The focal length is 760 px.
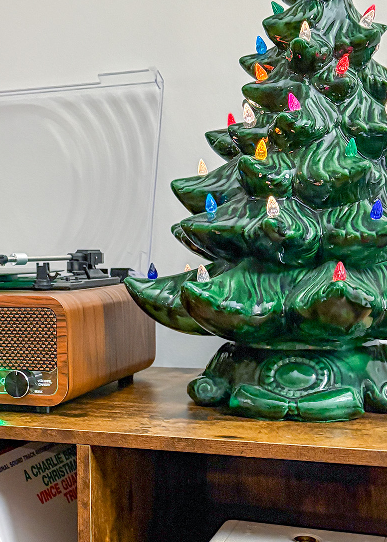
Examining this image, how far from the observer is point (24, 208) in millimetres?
1336

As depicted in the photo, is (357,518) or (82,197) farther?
(82,197)

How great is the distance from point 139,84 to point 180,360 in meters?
0.46

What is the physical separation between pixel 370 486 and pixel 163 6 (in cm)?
80

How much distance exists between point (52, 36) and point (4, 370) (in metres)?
0.71

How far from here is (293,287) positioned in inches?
32.6

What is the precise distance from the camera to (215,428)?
0.78m

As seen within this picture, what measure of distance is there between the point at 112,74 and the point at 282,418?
698 mm

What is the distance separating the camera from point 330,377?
0.84 metres

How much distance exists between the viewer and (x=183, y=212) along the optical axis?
126 cm

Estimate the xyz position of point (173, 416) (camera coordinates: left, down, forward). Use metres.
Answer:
(0.02, 0.16, 0.84)

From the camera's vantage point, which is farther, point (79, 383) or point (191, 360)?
point (191, 360)

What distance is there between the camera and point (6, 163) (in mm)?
1353

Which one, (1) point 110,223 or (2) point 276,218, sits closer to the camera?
(2) point 276,218

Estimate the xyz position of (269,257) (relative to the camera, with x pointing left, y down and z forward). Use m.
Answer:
(-0.08, -0.01, 0.82)

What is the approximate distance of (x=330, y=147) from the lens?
2.75 ft

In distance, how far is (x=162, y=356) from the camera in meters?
1.27

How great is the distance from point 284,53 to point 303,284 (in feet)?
0.91

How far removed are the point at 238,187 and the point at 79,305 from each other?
0.74 feet

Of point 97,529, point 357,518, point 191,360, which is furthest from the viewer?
point 191,360

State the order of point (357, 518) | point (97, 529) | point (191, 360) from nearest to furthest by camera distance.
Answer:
point (97, 529) → point (357, 518) → point (191, 360)

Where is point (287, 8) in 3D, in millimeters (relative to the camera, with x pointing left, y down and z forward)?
(-110, -313, 974)

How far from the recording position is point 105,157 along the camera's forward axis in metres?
1.30
